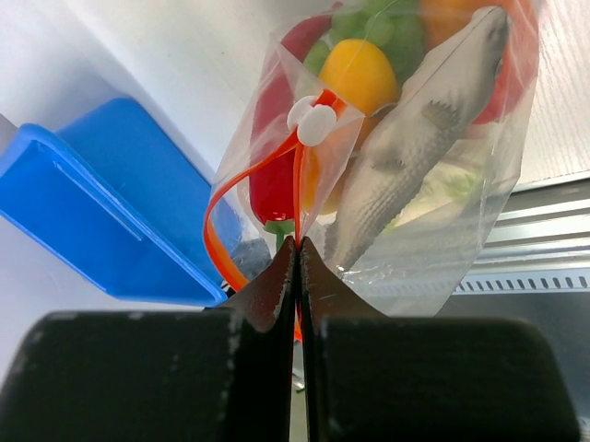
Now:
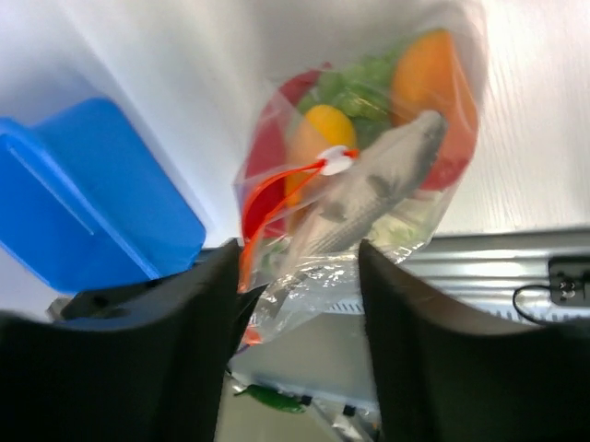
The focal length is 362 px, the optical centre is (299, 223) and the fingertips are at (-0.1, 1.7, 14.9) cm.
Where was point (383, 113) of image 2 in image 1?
[416, 37]
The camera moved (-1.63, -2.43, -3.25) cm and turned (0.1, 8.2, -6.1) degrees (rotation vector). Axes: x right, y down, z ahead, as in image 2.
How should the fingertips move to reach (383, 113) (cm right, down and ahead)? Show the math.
In image 1: (416, 37)
Lens distortion: small
Without the rotation = (416, 37) rotated by (-0.1, -8.2, 6.1) degrees = (379, 55)
Disparity in y = 55 - 113 = -58 px
Pixels from centre = 55 - 223 = -168 px
Depth = (focal length * move down - pixels from centre * move ahead) / disparity = (362 * (-2.43) - (-168) * (-3.25)) / (-58) = (-879.66 - 546) / (-58) = -1425.66 / (-58) = 24.6 cm
Right of the camera = (x - centre x) * depth / focal length = (383 - 299) * 24.6 / 362 = 5.7 cm
Down from the camera = (y - centre y) * depth / focal length = (113 - 223) * 24.6 / 362 = -7.5 cm
From the fingertips = (right, down, depth) - fingertips = (5.7, -7.5, 24.6) - (-0.1, 1.7, 14.9) = (5.8, -9.2, 9.7) cm
Between the fingers? no
